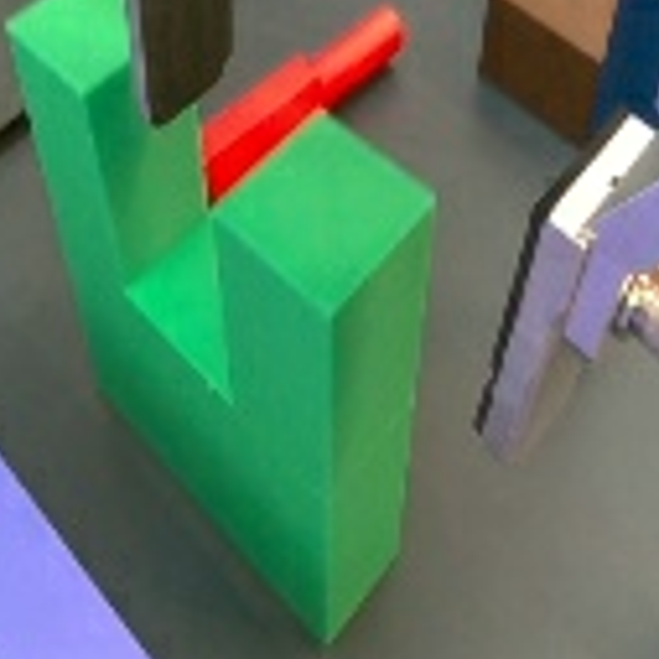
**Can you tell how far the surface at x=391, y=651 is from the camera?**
21.4 cm

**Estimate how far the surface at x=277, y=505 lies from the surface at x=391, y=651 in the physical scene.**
4.8 cm

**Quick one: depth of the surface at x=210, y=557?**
22.7 cm

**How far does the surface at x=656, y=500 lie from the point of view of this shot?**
23.8 cm

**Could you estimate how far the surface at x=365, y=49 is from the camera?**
32.2 cm

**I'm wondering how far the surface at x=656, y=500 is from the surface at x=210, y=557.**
12.9 cm

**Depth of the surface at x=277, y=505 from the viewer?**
19.4 cm

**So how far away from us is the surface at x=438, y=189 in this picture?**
30.4 cm

